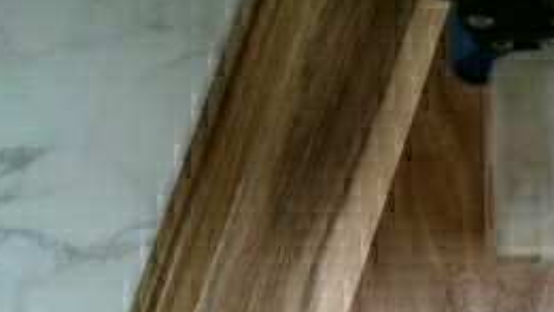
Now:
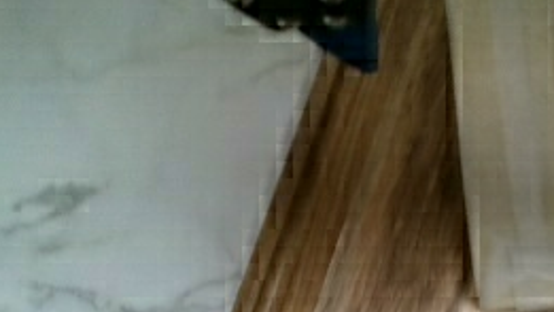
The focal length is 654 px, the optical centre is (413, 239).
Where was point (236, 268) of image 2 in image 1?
[156, 215]
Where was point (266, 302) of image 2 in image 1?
[180, 240]
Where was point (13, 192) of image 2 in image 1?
out of view
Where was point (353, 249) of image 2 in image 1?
[248, 200]
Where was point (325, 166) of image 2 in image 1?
[227, 137]
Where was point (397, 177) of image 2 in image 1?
[282, 146]
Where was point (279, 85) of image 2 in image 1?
[191, 71]
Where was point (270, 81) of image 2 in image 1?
[185, 68]
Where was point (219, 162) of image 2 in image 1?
[143, 131]
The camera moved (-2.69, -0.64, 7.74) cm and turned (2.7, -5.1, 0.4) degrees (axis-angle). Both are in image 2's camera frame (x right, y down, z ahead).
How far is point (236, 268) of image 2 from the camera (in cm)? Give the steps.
Match in image 1: (156, 215)
Lens distortion: small
Without the rotation = (156, 215) rotated by (-2.7, 5.1, -0.4) degrees = (221, 248)
Disparity in y = 248 - 268 = -20 px
Pixels from centre = 248 - 239 = 9 px
Depth = (focal length * move down - pixels from centre * move ahead) / disparity = (654 * (-0.64) - 9 * 7.74) / (-20) = (-418.56 - 69.66) / (-20) = -488.22 / (-20) = 24.4 cm
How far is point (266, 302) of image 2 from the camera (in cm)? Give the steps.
Match in image 1: (180, 240)
Lens distortion: small
Without the rotation = (180, 240) rotated by (-2.7, 5.1, -0.4) degrees = (244, 272)
Disparity in y = 272 - 302 = -30 px
Pixels from centre = 272 - 239 = 33 px
Depth = (focal length * move down - pixels from centre * move ahead) / disparity = (654 * (-0.64) - 33 * 7.74) / (-30) = (-418.56 - 255.42) / (-30) = -673.98 / (-30) = 22.5 cm
